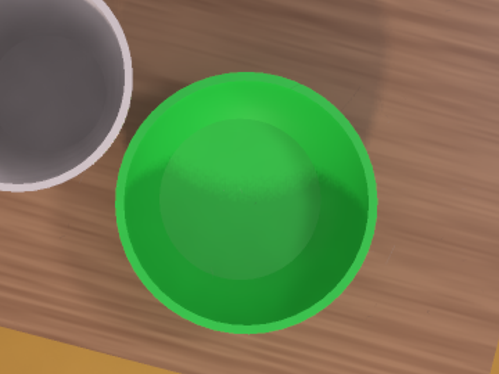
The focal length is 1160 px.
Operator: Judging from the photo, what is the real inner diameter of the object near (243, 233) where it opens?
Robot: 115mm
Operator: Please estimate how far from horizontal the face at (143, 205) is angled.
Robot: 54°
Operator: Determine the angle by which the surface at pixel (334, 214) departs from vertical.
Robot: 40°
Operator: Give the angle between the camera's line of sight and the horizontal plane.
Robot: 85°
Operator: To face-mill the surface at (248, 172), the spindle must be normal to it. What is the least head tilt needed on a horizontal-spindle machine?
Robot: 90°
